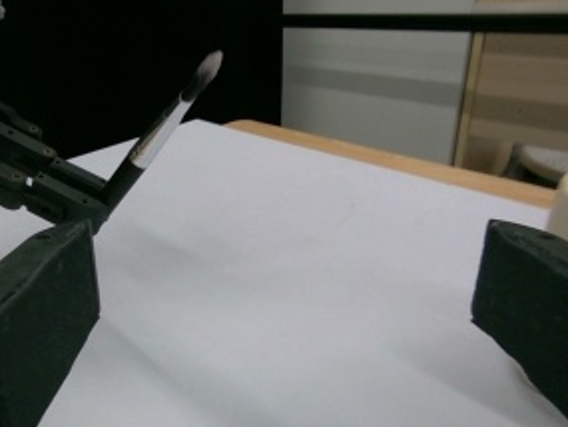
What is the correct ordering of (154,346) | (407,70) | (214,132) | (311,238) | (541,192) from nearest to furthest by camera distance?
1. (154,346)
2. (311,238)
3. (541,192)
4. (214,132)
5. (407,70)

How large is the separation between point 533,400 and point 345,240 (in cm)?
16.8

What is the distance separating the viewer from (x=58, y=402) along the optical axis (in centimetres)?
21.7

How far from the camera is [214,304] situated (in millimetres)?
288

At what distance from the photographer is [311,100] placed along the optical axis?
1794 mm

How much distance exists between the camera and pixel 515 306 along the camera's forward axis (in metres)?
0.089

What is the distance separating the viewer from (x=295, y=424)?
20.9cm

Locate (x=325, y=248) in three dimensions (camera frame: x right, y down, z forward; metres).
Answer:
(0.032, 0.028, 0.348)

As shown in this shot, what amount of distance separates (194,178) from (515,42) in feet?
3.907

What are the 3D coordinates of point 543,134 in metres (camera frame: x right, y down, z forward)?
(0.758, -0.232, 1.337)

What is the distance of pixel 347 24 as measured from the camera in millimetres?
1244

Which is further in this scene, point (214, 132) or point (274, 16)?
point (274, 16)

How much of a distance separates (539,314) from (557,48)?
141.3cm

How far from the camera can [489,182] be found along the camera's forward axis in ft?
1.618

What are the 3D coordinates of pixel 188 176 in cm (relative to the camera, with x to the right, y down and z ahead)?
(-10.9, -4.2, 48.3)

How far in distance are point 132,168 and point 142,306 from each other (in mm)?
113

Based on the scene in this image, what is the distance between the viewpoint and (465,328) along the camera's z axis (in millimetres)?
267

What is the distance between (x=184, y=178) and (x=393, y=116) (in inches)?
49.51

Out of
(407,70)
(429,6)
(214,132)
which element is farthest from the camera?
(407,70)

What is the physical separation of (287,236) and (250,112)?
1.370m

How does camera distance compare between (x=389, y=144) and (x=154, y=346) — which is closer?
(x=154, y=346)

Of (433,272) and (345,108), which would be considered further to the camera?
(345,108)

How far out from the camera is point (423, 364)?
24.3 centimetres
